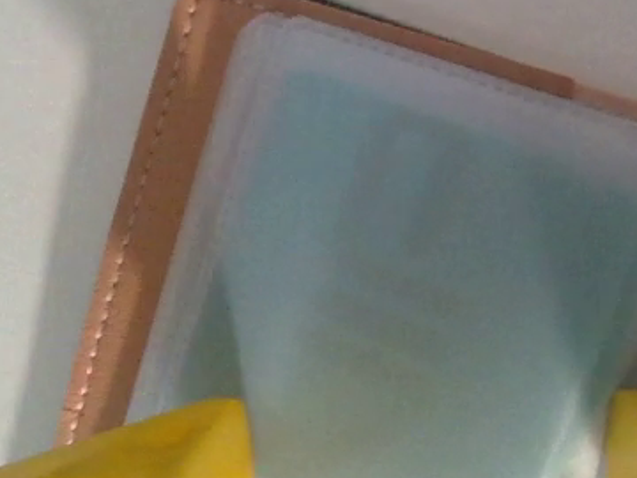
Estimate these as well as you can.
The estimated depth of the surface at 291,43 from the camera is 10.5 cm.
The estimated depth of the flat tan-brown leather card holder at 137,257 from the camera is 11.5 cm.
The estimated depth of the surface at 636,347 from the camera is 9.4 cm.
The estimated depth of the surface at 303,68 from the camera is 10.5 cm.
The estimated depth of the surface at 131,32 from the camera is 11.3 cm.
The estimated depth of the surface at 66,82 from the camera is 11.7 cm.
